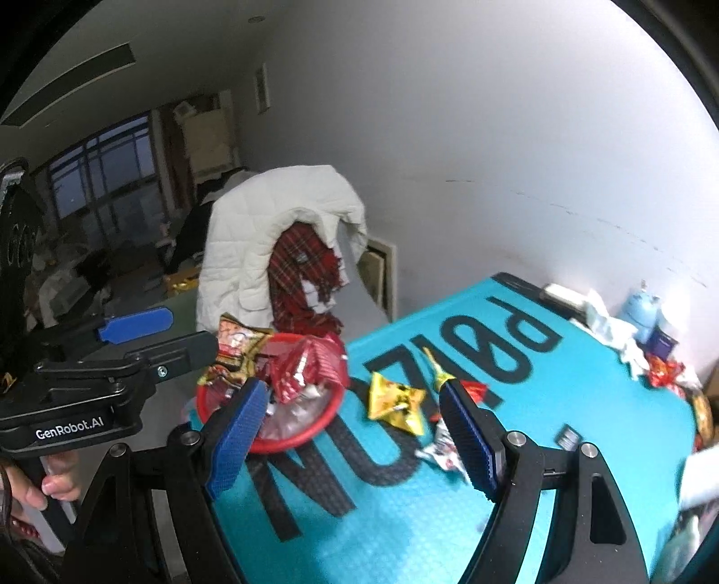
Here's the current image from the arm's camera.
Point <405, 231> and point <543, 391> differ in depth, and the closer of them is point <543, 391>.
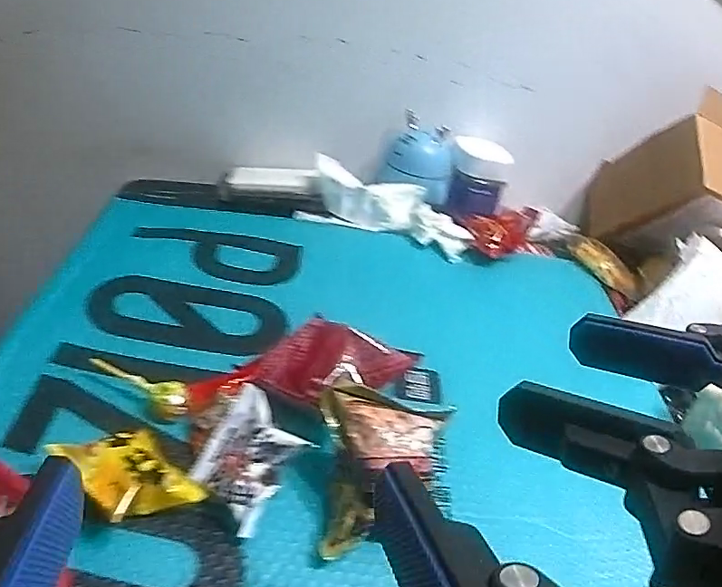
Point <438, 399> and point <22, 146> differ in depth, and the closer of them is point <438, 399>.
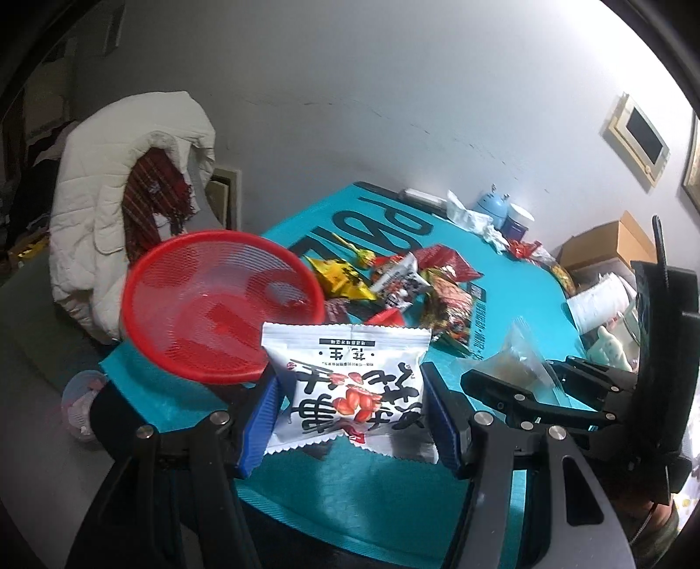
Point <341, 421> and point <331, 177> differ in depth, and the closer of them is point <341, 421>.
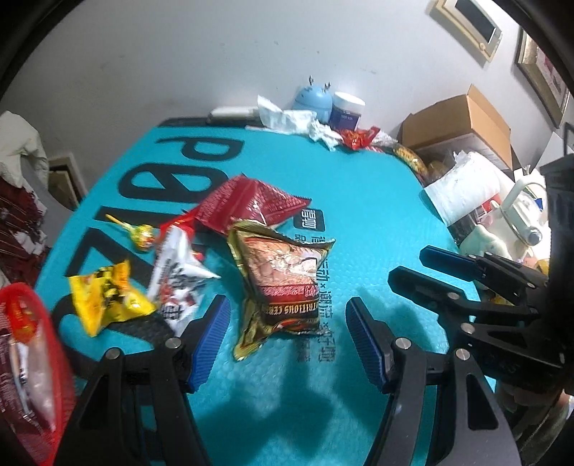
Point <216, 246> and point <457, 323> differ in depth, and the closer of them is point <457, 323>.
